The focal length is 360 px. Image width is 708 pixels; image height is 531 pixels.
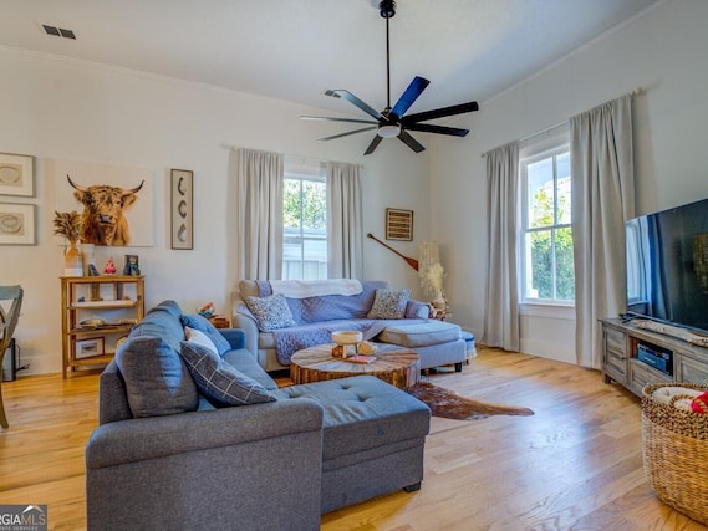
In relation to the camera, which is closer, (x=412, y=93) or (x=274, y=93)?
(x=412, y=93)

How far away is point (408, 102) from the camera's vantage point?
274cm

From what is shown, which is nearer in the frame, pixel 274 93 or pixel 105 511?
pixel 105 511

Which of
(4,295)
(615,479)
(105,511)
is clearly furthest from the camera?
(4,295)

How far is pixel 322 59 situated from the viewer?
3767 millimetres

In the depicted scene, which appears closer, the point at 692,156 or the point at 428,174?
the point at 692,156

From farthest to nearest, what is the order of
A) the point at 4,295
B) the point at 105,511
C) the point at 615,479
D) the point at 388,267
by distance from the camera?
1. the point at 388,267
2. the point at 4,295
3. the point at 615,479
4. the point at 105,511

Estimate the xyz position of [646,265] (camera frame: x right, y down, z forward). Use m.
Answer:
(2.43, 0.00, 2.88)

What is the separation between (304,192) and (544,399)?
368 centimetres

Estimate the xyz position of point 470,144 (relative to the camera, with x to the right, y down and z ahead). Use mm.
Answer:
(1689, -1736, 5077)

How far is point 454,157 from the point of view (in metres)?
5.35

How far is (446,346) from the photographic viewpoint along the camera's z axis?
3587 millimetres

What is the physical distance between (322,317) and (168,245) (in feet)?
6.50

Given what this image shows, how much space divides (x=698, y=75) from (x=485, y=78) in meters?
1.99

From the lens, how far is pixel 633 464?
6.21ft

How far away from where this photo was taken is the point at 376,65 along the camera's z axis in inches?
153

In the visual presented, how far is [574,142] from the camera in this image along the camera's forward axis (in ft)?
12.1

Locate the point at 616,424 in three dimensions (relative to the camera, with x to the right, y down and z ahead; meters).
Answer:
(1.78, 1.08, 2.36)

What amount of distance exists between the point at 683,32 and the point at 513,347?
3398mm

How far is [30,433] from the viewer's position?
2.40 meters

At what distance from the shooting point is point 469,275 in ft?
16.8

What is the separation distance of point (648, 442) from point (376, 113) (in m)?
2.63

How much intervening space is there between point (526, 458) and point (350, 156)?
425 centimetres
